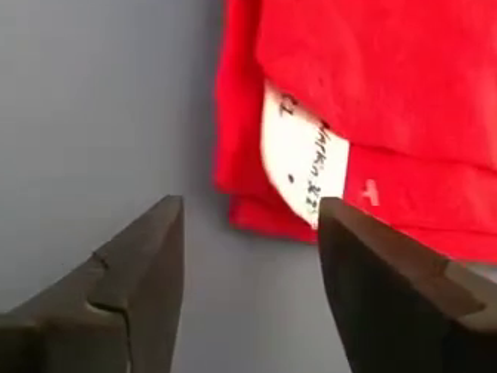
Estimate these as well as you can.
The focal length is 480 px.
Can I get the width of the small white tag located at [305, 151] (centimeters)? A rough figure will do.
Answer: 3 cm
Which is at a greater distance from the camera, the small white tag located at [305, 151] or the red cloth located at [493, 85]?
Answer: The red cloth
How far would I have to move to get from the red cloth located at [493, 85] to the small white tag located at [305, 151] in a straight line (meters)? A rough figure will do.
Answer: 0.08 m
